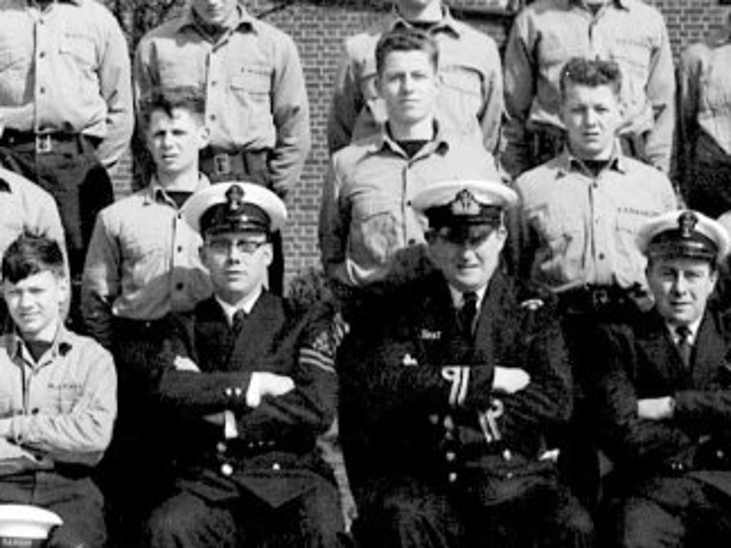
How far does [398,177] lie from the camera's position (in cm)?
735

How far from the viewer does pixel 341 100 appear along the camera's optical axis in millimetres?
8186

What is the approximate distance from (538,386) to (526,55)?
2.08m

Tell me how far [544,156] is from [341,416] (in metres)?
1.85

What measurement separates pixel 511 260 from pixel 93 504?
6.12 ft

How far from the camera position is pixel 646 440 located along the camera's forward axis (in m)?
6.61

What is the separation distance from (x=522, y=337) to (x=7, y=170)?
7.83 feet

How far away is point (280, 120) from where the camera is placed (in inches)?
331

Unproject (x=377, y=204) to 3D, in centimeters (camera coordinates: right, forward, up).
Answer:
(5, 732, 26)

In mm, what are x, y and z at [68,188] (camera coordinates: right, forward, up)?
(-1226, 8075, 355)

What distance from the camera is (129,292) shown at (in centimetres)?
742

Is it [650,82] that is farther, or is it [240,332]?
[650,82]

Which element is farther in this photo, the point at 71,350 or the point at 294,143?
the point at 294,143

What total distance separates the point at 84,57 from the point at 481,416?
2.65 meters

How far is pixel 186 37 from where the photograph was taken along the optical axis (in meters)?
8.34

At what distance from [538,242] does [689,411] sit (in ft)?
3.51

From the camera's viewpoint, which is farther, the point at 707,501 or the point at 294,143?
the point at 294,143

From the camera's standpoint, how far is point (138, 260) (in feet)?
24.2

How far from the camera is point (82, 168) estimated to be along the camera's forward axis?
8.14 m

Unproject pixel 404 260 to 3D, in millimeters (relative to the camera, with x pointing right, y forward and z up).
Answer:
(148, 7272, 51)

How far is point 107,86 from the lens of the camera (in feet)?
27.3
